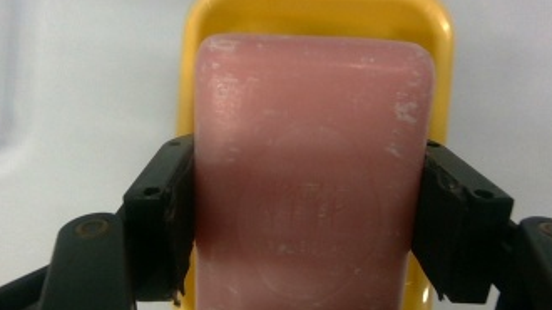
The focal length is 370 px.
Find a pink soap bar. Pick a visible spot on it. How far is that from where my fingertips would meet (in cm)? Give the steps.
Where the fingertips would meet: pixel (290, 166), depth ≈ 11.2 cm
Pink soap bar: pixel (313, 103), depth ≈ 7.7 cm
Ahead = object depth − fingertip depth = 7.7 − 11.2 = -3.5 cm
Right of the fingertips ≈ 0.2 cm
Down from the fingertips ≈ -1.5 cm
Total distance = √(ahead² + right² + down²) = √((-3.5)² + 0.2² + (-1.5)²) = 3.8 cm
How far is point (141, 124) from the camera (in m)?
0.170
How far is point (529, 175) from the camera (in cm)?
15.0
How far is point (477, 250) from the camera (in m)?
0.071
